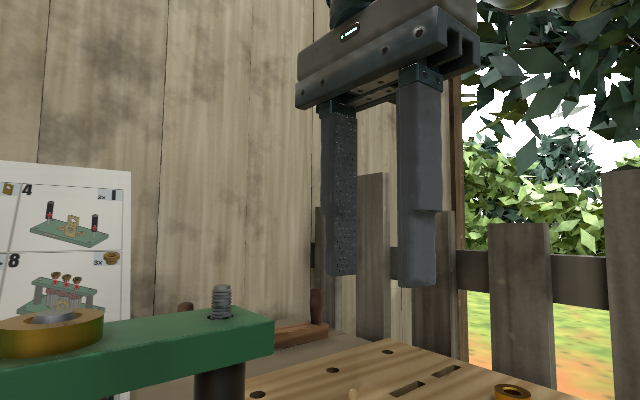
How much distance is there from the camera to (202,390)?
0.512 feet

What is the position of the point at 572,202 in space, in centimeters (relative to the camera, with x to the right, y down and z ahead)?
(658.8, 6.5, 903.8)

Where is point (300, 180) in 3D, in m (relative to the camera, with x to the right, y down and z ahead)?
(-0.046, -0.046, 0.822)

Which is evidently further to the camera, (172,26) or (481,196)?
(481,196)

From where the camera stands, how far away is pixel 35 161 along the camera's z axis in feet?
1.683

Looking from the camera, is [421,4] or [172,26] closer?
[421,4]

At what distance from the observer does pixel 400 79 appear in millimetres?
207

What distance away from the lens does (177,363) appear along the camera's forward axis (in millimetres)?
135

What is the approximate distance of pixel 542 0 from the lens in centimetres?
37.5

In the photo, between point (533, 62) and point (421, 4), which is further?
point (533, 62)

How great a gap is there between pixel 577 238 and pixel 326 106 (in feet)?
38.655

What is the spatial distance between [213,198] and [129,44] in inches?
12.02

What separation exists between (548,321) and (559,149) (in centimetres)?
1569.4

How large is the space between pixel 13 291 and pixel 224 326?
31.5 centimetres

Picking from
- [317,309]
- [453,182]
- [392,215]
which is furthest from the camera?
[453,182]

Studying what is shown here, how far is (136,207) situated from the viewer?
596 millimetres

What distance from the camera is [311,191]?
841 mm

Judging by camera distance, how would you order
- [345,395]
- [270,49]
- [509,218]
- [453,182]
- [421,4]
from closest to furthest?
[421,4]
[345,395]
[270,49]
[453,182]
[509,218]

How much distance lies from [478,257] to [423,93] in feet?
1.273

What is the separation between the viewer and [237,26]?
739 mm

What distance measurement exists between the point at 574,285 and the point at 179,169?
2.079ft

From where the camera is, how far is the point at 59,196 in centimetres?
40.5

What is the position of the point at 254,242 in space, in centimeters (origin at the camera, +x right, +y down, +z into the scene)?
(-13.9, 9.0, 73.5)
